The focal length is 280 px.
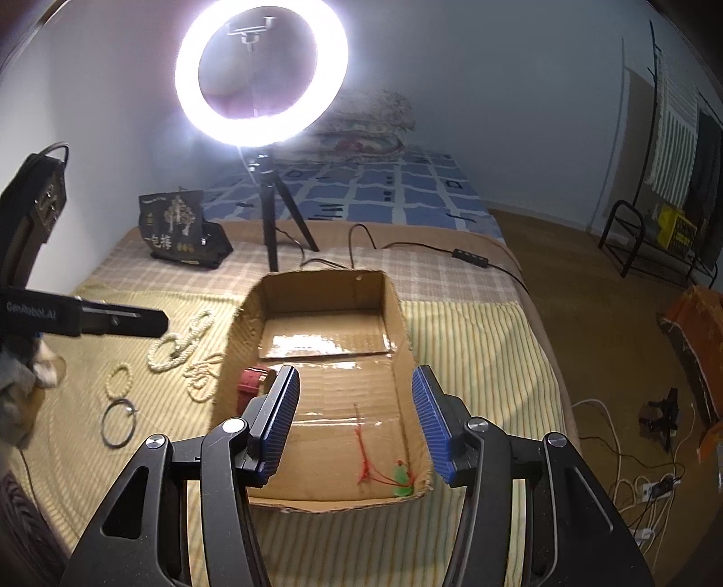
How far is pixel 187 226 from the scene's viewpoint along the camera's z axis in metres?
0.429

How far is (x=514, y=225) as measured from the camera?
1383 mm

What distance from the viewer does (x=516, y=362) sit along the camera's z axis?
0.984 ft

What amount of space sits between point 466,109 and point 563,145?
663mm

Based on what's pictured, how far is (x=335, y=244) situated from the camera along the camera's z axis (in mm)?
523

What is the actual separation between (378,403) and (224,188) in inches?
37.43

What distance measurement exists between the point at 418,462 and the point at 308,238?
0.411 m

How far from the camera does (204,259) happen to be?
0.455 meters

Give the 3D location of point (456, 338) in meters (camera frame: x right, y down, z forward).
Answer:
(0.127, 0.049, 0.335)

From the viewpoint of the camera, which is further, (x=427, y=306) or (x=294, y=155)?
(x=294, y=155)

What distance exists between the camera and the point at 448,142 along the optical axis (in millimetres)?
1343

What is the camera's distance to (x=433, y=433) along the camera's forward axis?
0.080m

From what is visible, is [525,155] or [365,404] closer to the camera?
[365,404]

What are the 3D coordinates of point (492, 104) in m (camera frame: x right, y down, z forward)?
(0.761, -1.090, 1.125)

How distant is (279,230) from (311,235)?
11.0cm

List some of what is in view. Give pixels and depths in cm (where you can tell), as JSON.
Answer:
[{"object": "pearl bracelet", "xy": [119, 381]}, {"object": "tripod", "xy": [268, 214], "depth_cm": 40.9}, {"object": "black gift box", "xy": [181, 230], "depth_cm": 43.6}, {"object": "metal bangle", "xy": [119, 422]}, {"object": "green pendant", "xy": [402, 479], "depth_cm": 20.5}]

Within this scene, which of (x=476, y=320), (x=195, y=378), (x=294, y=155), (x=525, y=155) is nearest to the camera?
(x=195, y=378)

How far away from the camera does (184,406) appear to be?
26.0cm
